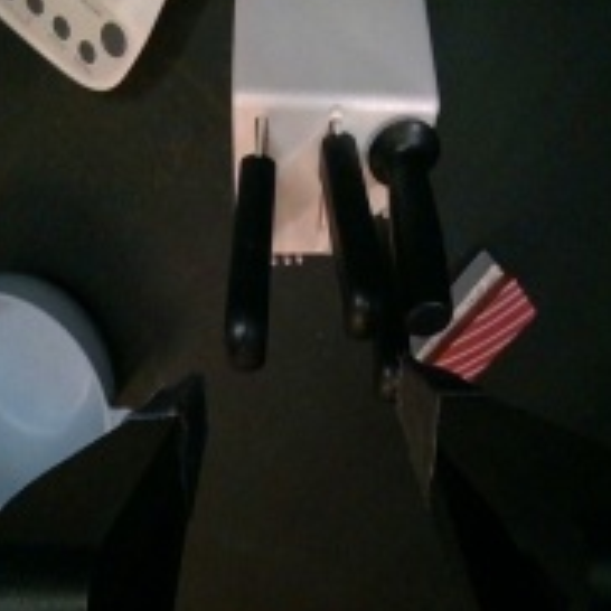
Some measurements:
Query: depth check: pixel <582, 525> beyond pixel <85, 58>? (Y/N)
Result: N
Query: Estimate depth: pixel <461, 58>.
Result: 31.9cm
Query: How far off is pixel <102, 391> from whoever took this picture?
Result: 31.4cm
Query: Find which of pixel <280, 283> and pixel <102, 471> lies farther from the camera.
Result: Pixel <280, 283>
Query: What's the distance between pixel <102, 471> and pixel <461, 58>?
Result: 29.3cm
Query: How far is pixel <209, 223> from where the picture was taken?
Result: 34.1cm
